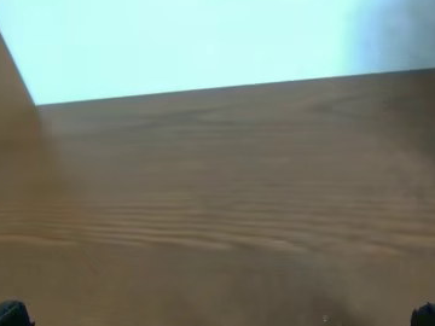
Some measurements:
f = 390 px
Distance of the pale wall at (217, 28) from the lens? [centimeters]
59.9 centimeters
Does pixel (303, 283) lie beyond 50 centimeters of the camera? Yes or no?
No
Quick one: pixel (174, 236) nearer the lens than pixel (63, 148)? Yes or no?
Yes
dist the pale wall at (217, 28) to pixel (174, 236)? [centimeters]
35.7 centimeters
